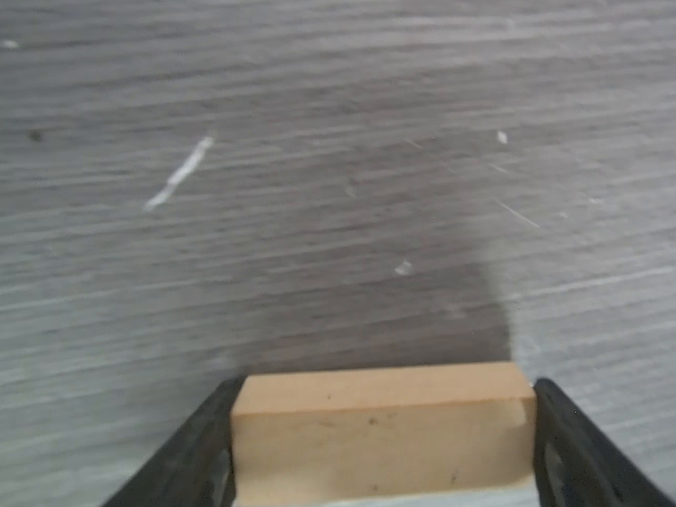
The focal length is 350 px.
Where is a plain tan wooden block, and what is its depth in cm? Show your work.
Location: (336, 435)
Edge pixels: (232, 442), (534, 426)
Apparent size = √((534 − 232)² + (442 − 426)²) = 302 px
Real size ≈ 7.0 cm
Distance = focal length × real size / apparent size = 350 × 7.0 / 302 = 8.1 cm
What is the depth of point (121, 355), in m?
0.09
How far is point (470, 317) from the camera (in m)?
0.10
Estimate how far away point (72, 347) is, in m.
0.09
